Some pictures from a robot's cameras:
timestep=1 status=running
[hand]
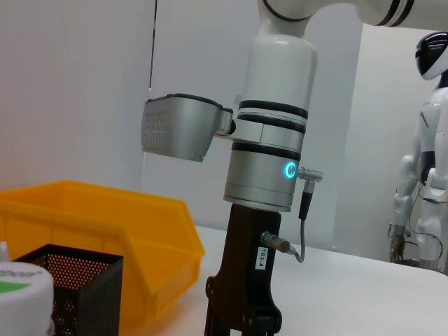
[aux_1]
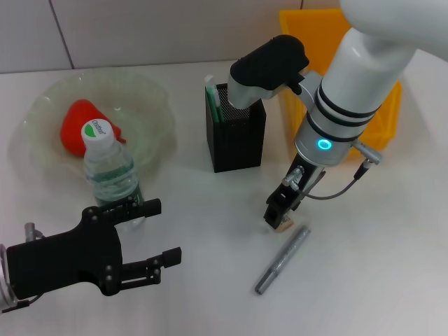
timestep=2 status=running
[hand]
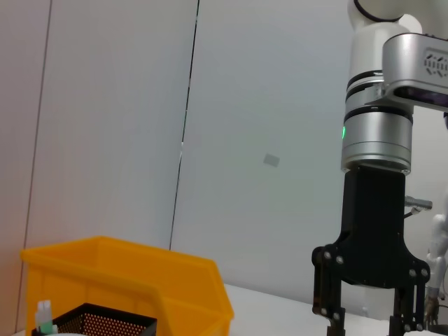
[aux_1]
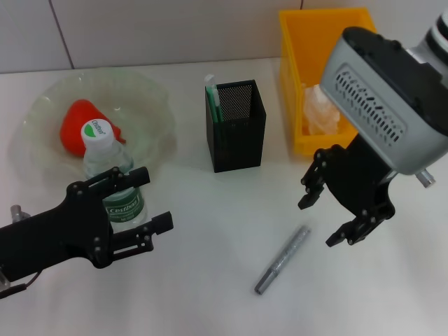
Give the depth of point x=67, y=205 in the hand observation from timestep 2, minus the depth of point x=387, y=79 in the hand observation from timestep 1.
-1905 mm
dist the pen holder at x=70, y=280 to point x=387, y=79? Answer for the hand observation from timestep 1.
approximately 2503 mm
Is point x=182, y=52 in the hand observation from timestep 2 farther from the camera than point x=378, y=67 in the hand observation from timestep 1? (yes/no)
no
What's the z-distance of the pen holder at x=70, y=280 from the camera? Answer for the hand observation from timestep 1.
approximately 365 mm
